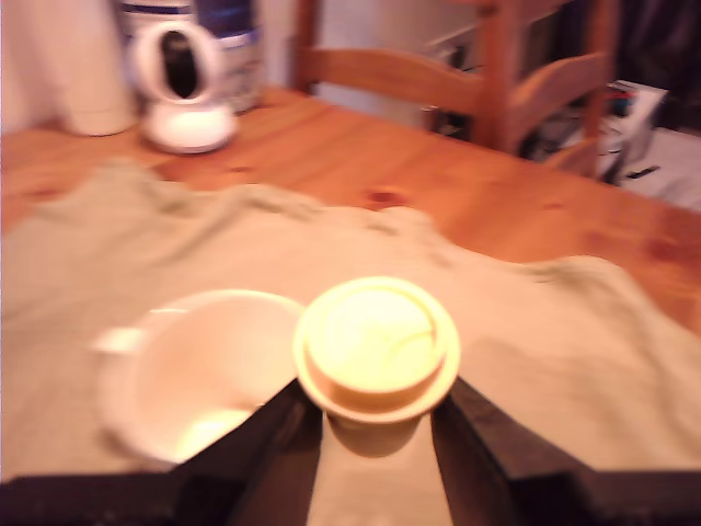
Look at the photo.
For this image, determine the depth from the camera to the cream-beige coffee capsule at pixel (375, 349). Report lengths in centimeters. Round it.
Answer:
11 cm
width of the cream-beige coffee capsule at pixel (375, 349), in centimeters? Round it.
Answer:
4 cm
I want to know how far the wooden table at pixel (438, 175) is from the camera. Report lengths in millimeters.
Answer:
486 mm
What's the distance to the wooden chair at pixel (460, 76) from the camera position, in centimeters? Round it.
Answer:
65 cm
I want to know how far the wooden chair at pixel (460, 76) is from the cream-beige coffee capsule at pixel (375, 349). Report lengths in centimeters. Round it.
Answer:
62 cm
